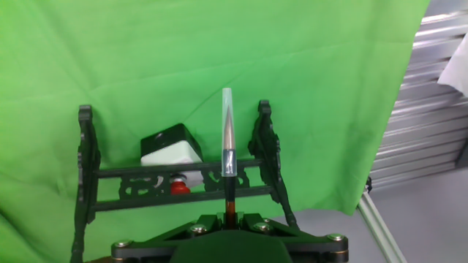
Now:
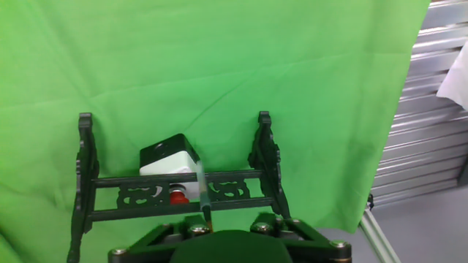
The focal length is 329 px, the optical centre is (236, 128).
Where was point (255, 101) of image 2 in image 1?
[255, 91]
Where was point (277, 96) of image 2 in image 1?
[277, 85]
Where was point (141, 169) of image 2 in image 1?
[142, 158]
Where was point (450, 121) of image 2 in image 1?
[450, 107]
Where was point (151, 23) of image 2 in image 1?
[148, 15]
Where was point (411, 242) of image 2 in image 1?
[407, 224]
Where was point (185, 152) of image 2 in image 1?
[185, 142]
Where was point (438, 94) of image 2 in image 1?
[439, 81]
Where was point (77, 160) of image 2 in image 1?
[79, 153]
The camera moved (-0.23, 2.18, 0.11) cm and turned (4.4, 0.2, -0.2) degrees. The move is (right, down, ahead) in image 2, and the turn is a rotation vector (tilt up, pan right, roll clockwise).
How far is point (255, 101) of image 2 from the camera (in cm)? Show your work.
Same point in image 1: (255, 91)
Lens distortion: small
With the camera's turn undone = (255, 91) rotated by (-4.4, -0.2, 0.2) degrees = (254, 116)
Parallax in y = 116 - 101 = 15 px
Pixels from centre = 116 - 128 = -12 px
Depth = (focal length * move down - pixels from centre * move ahead) / parallax = (329 * 2.18 - (-12) * 0.11) / 15 = (717.22 - (-1.32)) / 15 = 718.54 / 15 = 47.9 cm
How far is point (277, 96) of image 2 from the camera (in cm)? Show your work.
Same point in image 1: (277, 85)
Lens distortion: small
With the camera's turn undone = (277, 85) rotated by (-4.4, -0.2, 0.2) degrees = (276, 111)
Parallax in y = 111 - 96 = 15 px
Pixels from centre = 111 - 128 = -17 px
Depth = (focal length * move down - pixels from centre * move ahead) / parallax = (329 * 2.18 - (-17) * 0.11) / 15 = (717.22 - (-1.87)) / 15 = 719.09 / 15 = 47.9 cm
